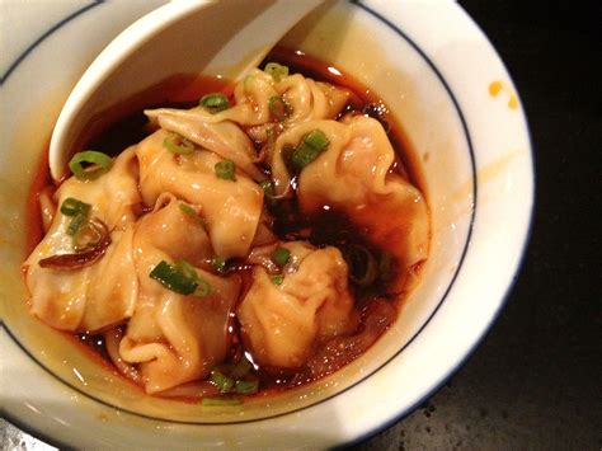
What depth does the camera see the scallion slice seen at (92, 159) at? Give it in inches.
9.9 in.
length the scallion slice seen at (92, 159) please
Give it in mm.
12 mm.
